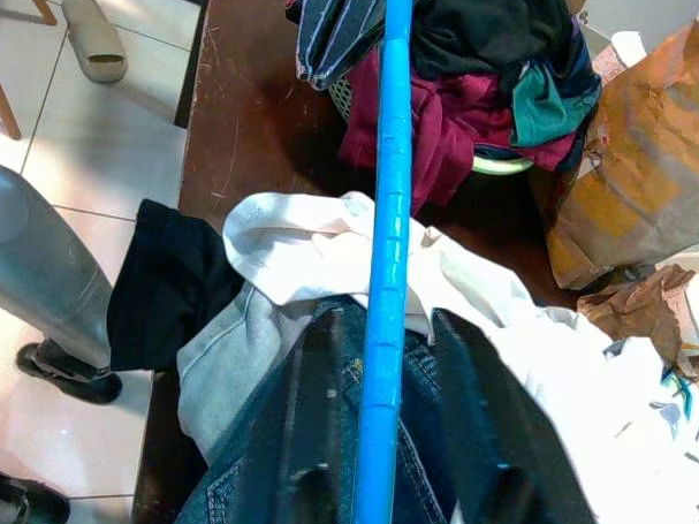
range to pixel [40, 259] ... 16.5 inches
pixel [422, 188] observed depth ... 16.2 inches
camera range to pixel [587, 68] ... 17.4 inches
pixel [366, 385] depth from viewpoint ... 3.8 inches
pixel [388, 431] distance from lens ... 3.7 inches
